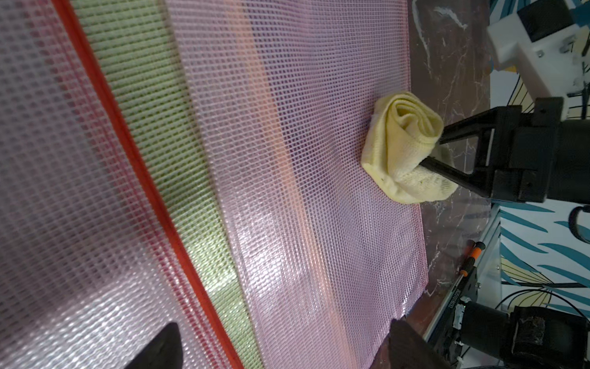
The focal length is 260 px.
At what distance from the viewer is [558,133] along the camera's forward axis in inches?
7.22

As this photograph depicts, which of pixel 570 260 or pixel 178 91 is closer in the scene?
pixel 178 91

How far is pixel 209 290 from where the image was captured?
0.478ft

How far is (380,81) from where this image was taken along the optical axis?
24.6 centimetres

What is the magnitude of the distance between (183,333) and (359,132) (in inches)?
7.37

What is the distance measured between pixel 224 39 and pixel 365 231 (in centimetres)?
18.8

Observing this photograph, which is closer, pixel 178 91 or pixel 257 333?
pixel 178 91

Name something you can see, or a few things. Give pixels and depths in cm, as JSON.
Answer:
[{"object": "red zipper", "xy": [224, 341], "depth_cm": 15.4}, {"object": "cloth", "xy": [403, 147], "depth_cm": 21.8}, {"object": "bag", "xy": [296, 111], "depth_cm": 17.8}]

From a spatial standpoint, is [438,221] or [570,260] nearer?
[438,221]

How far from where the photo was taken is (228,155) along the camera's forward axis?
0.146 m

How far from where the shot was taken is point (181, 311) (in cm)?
13.5

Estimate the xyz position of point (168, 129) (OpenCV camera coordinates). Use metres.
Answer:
(-0.061, -0.025, 0.123)

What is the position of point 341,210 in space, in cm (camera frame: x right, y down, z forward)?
(3.8, 2.0, 22.0)

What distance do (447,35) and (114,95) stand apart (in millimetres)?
399

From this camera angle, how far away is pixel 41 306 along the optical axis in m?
0.098

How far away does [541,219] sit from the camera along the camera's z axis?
0.592m

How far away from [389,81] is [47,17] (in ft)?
0.819

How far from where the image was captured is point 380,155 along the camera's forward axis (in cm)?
22.8
